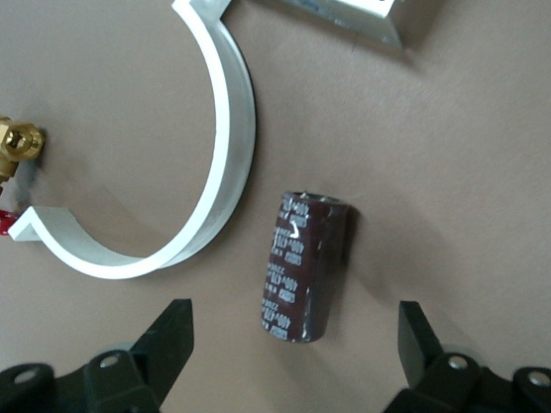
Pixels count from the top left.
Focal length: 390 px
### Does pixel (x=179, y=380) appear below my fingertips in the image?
yes

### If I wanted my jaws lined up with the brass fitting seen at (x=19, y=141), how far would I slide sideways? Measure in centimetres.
18.2 to the left

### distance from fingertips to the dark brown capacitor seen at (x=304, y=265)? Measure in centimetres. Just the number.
2.7

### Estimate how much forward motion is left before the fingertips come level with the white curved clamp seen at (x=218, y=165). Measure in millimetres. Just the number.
20

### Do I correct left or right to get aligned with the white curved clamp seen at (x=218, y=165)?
left

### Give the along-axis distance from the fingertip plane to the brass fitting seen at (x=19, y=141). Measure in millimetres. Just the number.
86

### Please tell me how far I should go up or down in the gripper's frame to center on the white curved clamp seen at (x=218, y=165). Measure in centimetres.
6.7 up

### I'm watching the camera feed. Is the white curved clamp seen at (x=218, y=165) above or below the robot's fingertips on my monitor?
above

